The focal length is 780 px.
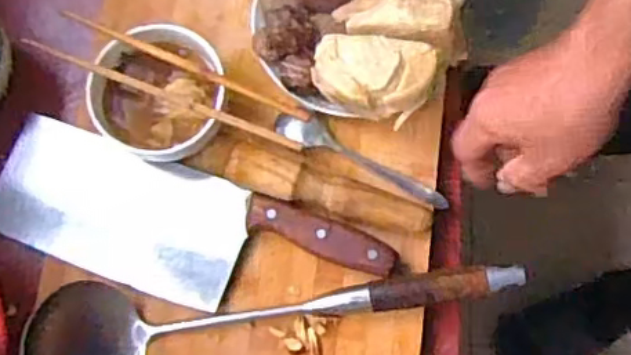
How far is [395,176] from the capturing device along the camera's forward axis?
24.81 inches

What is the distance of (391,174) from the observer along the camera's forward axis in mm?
631

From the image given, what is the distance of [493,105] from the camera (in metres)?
0.474

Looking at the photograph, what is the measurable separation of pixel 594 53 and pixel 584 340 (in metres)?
1.008

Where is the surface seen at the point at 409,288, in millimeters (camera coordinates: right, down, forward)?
(72, 84, 590)

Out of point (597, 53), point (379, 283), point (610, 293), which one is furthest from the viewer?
point (610, 293)

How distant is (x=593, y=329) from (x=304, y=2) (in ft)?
3.011

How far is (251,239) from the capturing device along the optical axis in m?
0.627

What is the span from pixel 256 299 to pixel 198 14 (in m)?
0.250

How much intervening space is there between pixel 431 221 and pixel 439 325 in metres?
0.081

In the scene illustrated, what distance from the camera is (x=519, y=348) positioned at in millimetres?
1325

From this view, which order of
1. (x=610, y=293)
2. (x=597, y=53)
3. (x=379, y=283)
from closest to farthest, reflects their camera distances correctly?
(x=597, y=53) → (x=379, y=283) → (x=610, y=293)

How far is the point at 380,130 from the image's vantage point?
2.079 ft

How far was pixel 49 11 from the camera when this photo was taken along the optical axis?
0.730m

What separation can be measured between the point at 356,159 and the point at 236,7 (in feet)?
0.576

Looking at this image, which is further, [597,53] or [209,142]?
[209,142]

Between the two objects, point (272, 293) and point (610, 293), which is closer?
point (272, 293)

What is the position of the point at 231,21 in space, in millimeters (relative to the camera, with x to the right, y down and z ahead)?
(-73, -136, 678)

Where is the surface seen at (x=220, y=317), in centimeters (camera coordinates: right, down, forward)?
(-7.3, 10.7, 60.8)

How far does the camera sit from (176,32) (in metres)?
0.623

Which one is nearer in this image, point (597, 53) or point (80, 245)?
point (597, 53)

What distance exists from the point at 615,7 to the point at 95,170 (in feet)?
1.415

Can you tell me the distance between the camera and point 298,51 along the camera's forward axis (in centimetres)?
60.8
